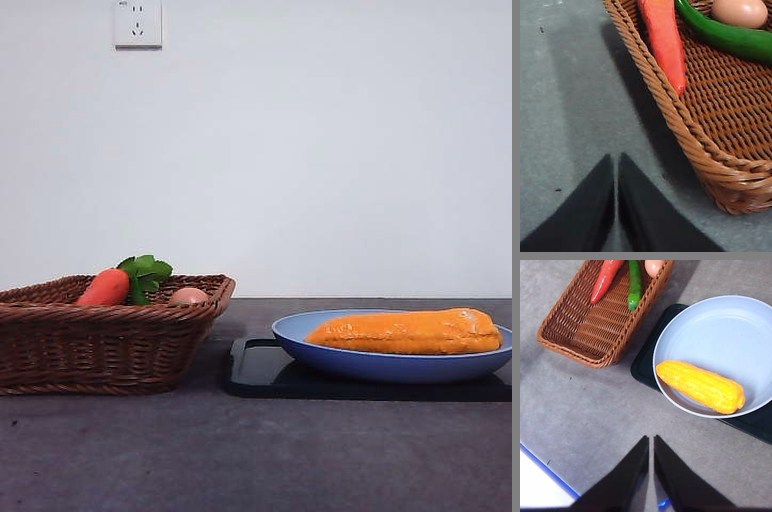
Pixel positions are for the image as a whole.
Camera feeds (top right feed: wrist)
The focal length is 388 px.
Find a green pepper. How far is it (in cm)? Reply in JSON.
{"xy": [747, 42], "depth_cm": 37.2}
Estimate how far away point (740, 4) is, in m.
0.42
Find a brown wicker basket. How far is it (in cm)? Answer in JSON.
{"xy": [764, 148], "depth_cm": 28.8}
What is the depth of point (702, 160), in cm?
20.6
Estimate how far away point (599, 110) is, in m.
0.35
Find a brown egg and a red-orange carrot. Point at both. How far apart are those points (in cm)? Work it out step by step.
Brown egg: at (739, 8), depth ≈ 41.7 cm
Red-orange carrot: at (663, 28), depth ≈ 36.8 cm
Difference across the image ≈ 9.0 cm
Depth difference = 41.7 - 36.8 = 4.9 cm
Total distance = √(difference across the image² + depth difference²) = √(9.0² + 4.9²) = 10.2 cm
